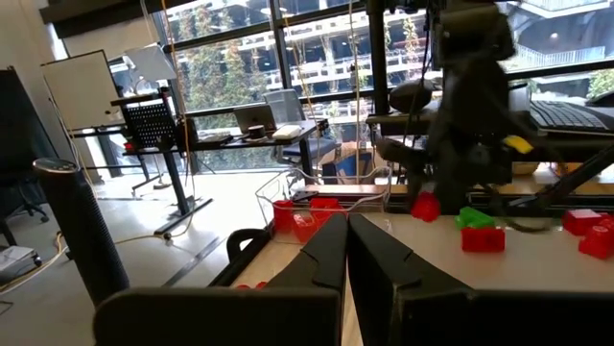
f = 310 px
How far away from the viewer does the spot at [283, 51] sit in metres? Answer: 3.30
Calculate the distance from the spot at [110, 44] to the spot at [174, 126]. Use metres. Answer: 2.21
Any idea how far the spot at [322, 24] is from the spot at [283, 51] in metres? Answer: 0.49
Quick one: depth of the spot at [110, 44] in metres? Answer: 3.56
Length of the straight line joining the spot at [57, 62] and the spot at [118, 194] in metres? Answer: 1.63
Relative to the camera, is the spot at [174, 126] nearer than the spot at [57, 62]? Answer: yes
